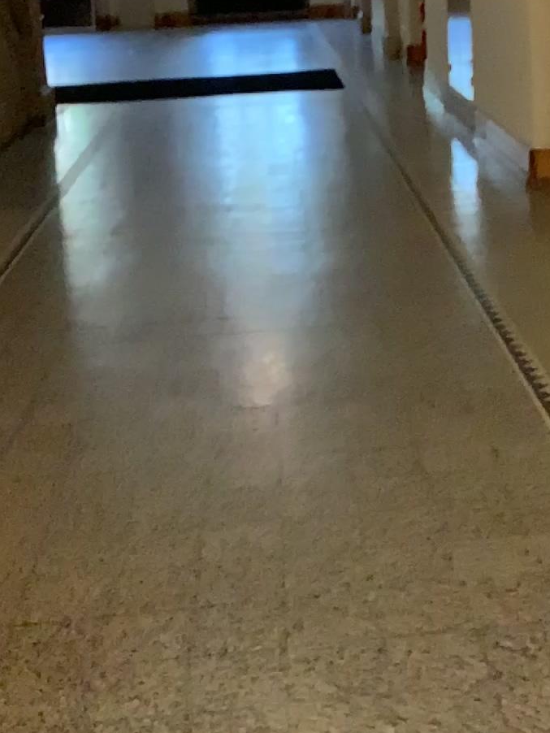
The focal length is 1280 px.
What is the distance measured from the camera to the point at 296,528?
330cm

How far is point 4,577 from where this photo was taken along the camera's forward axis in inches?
125

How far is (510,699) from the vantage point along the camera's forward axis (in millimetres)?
2532

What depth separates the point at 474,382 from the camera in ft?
13.6

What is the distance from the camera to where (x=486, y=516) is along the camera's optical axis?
10.7ft

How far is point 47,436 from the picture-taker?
3989 mm

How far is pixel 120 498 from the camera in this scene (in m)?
3.55

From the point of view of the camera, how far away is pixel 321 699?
259cm

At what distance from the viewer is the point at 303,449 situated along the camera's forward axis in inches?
148

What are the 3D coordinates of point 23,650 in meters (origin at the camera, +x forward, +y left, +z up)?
(2.85, 0.53, -0.59)
